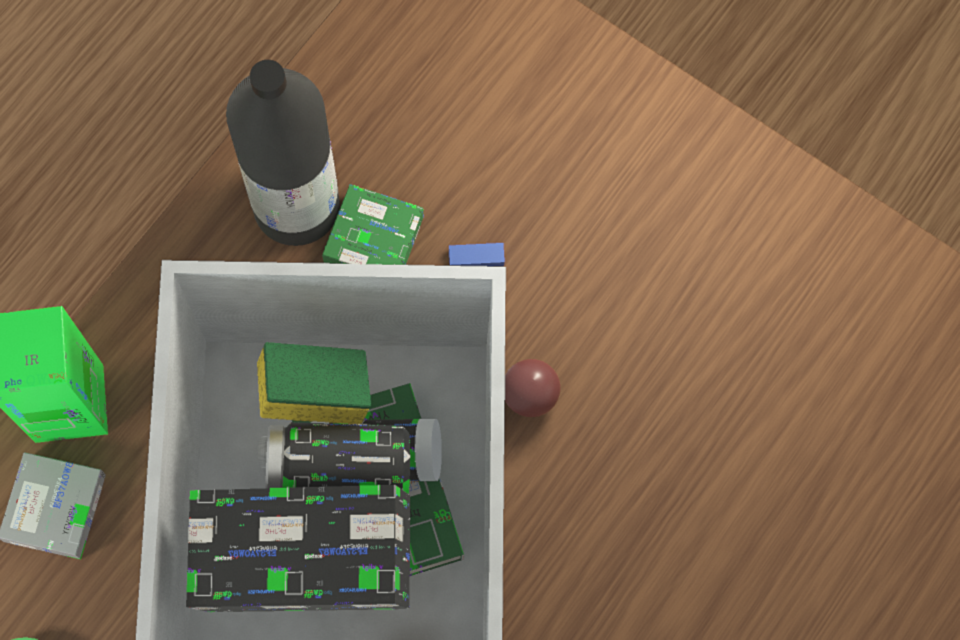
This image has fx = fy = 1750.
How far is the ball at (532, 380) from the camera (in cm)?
168.9
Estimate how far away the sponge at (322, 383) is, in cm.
154.3
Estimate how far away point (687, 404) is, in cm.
172.4
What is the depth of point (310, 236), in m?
1.746
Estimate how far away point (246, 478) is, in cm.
169.0
